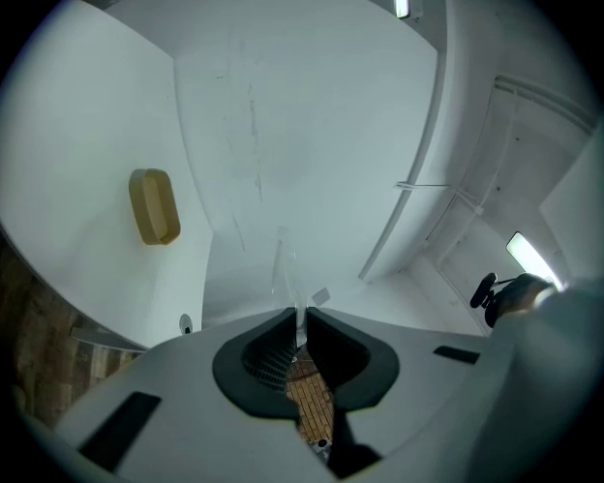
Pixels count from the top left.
Along the optical axis, point (249, 300) is offset behind point (387, 130) by 0.70 meters.
Seen from the camera, point (422, 266) lies further off than point (207, 120) by about 1.45 meters.
Depth comparison of point (349, 302) and point (372, 137): the farther is point (349, 302).
From the viewpoint of this photo, point (357, 286) is 1.78 meters away.
The real-world distance between point (207, 120) and point (249, 300) is approximately 1.39 meters.
